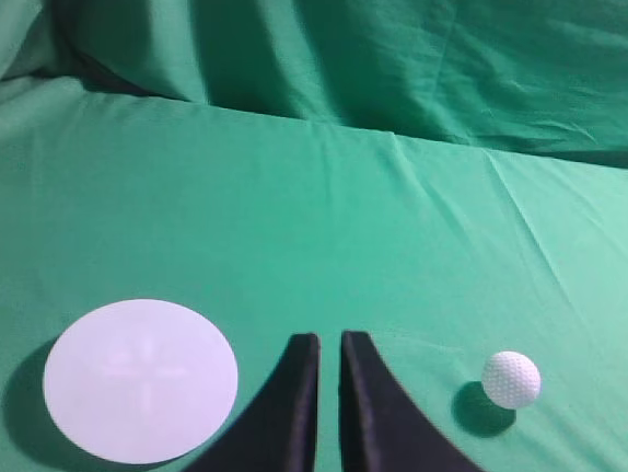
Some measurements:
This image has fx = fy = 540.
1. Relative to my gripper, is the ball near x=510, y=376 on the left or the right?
right
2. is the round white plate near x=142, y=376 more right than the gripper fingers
no
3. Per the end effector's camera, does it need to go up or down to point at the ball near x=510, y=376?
down
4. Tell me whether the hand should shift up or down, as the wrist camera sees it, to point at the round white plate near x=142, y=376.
down
